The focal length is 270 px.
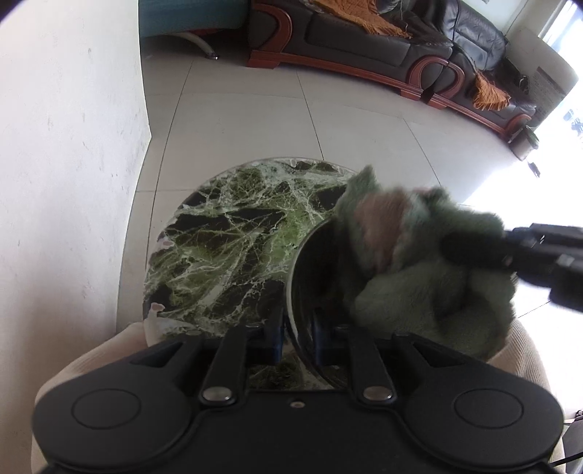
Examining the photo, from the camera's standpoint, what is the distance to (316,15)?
1.023 meters

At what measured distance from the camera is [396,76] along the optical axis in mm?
1368

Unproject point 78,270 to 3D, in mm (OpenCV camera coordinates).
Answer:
(-432, 53, 405)

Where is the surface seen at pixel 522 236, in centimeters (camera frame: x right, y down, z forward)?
(14.0, -0.4, 12.5)

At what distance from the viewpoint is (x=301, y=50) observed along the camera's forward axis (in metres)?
1.219

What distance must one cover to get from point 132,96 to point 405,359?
0.896m

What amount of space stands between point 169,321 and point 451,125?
1.986 metres

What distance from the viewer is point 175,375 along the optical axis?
0.212 feet

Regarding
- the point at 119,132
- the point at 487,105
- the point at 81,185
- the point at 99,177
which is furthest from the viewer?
the point at 487,105

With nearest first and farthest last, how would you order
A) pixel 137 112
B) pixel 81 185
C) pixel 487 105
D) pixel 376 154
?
1. pixel 81 185
2. pixel 137 112
3. pixel 376 154
4. pixel 487 105

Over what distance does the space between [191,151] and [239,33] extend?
101.1cm

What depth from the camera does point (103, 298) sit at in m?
0.519

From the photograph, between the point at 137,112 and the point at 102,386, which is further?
the point at 137,112

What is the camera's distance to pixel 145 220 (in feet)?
2.449

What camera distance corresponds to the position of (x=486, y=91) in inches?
51.78

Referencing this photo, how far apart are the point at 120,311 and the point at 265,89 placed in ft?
3.835

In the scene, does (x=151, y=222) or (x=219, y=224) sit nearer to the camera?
(x=219, y=224)

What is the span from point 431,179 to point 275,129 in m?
0.759

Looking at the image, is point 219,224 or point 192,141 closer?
point 219,224

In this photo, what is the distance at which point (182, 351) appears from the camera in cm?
8.1

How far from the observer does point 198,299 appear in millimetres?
193

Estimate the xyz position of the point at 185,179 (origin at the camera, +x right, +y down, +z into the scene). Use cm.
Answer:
(-37.8, -21.4, 84.7)

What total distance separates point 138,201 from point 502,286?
36.30 inches
